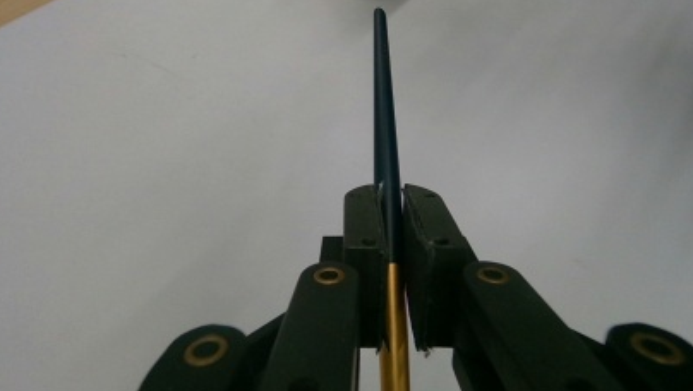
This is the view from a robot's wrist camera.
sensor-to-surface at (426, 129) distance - 246 millimeters
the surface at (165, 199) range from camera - 221 millimeters
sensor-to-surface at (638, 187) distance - 224 millimeters
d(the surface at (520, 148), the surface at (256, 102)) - 179 millimeters
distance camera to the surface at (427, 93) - 261 millimeters
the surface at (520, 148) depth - 238 millimeters
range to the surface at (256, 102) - 257 millimeters
